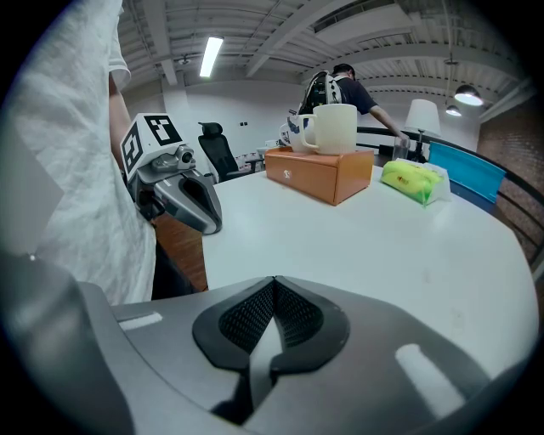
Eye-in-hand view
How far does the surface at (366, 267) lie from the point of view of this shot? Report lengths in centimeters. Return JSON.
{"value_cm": 11.0}
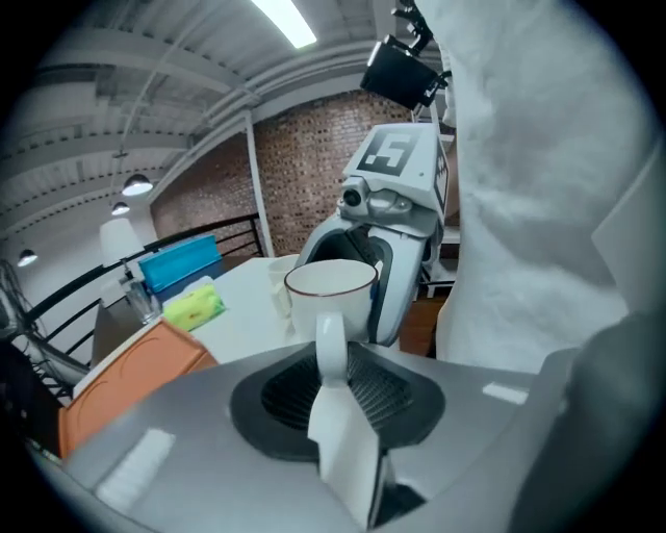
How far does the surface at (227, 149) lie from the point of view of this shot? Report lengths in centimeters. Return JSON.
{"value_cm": 203.8}
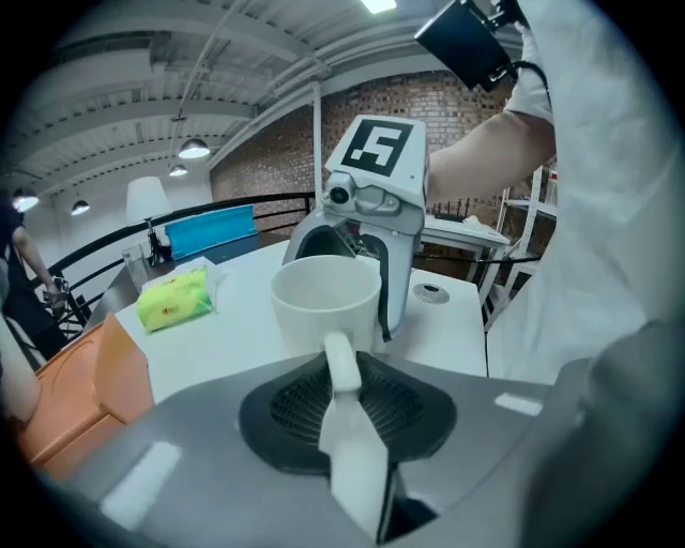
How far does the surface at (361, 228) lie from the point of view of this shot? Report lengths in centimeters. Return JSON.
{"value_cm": 14.2}
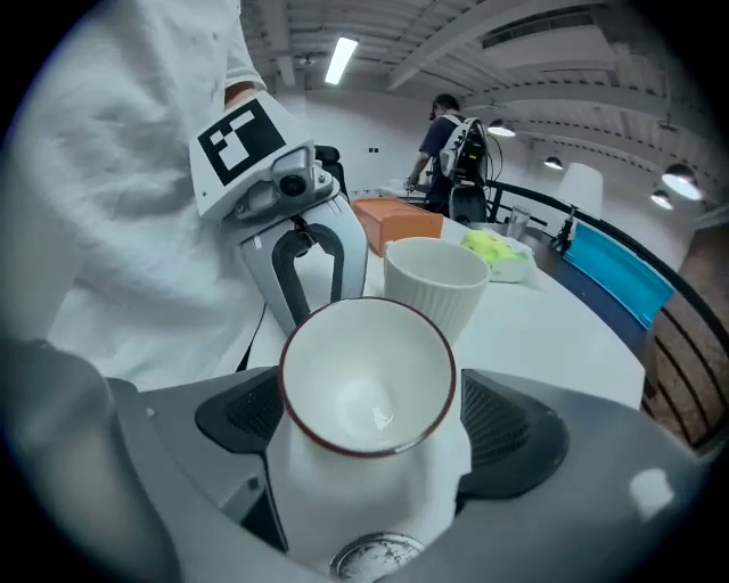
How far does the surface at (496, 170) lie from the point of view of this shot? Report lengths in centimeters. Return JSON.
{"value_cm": 311.4}
